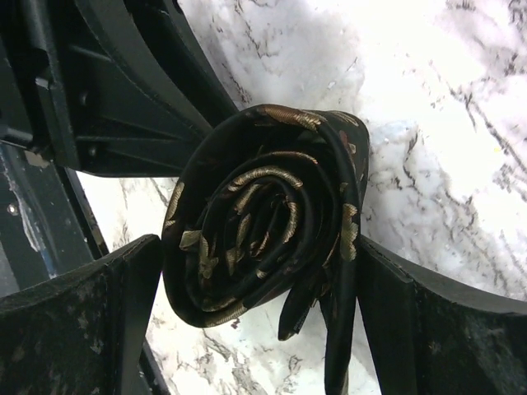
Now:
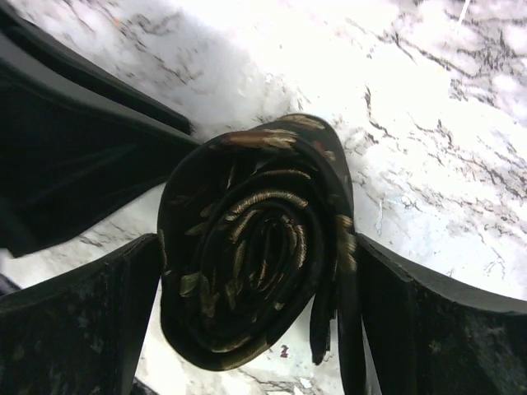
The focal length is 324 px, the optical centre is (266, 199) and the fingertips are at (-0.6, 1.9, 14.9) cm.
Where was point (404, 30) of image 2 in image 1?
[481, 94]
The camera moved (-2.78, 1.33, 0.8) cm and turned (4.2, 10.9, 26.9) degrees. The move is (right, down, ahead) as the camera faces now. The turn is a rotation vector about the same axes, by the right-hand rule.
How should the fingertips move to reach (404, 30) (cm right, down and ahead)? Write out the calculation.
Same point in image 1: (481, 94)
Lens distortion: small
With the camera's turn undone = (481, 94) rotated by (-4.2, -10.9, -26.9) degrees = (343, 64)
Disparity in x = 343 − 404 = -61 px
Pixels from centre = 343 − 266 = 77 px
Depth = (focal length × move right − pixels from centre × move ahead) ÷ disparity = (324 × (-2.78) − 77 × 0.8) ÷ (-61) = (-900.72 − 61.6) ÷ (-61) = -962.32 ÷ (-61) = 15.8 cm
Right of the camera ≈ 6.9 cm
Down from the camera ≈ -8.4 cm
From the fingertips = (right, down, depth) − fingertips = (6.9, -8.4, 15.8) − (-0.6, 1.9, 14.9) = (7.5, -10.3, 0.9) cm
Between the fingers? no
